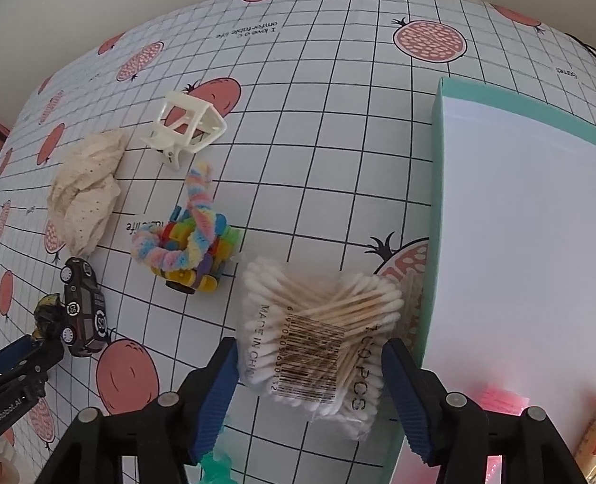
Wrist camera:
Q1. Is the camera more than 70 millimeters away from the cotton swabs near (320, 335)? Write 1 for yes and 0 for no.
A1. 1

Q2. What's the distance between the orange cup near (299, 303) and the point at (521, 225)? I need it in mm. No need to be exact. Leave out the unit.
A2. orange cup not found

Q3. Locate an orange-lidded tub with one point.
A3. orange-lidded tub not found

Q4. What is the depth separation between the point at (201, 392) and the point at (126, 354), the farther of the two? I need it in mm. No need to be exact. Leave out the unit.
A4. 90

